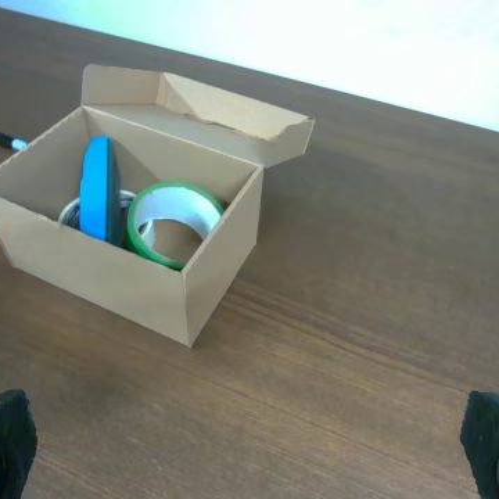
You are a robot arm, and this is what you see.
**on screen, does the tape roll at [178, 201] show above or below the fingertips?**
above

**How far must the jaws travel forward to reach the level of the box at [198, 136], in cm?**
36.8 cm

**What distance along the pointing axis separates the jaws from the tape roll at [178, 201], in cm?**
32.7 cm

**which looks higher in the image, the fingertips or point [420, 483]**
the fingertips

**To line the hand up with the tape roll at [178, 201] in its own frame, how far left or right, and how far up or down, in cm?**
left by 7.2 cm, down by 6.4 cm

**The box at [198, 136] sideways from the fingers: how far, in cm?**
left by 5.4 cm

